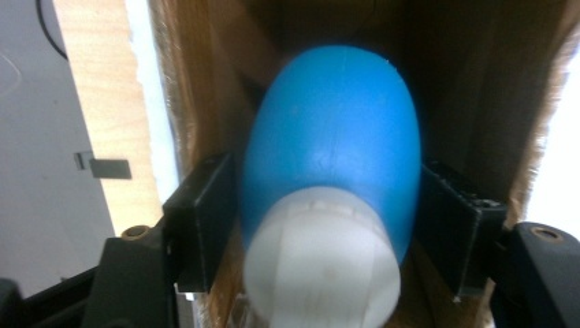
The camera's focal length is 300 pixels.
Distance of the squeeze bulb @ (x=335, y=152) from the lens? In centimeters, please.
Depth: 7.3cm.
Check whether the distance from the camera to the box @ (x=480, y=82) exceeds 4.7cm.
Yep.
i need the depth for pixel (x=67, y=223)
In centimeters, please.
Looks like 124.0cm.
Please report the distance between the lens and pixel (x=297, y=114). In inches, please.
Roughly 3.0in.
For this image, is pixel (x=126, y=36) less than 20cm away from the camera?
Nope.
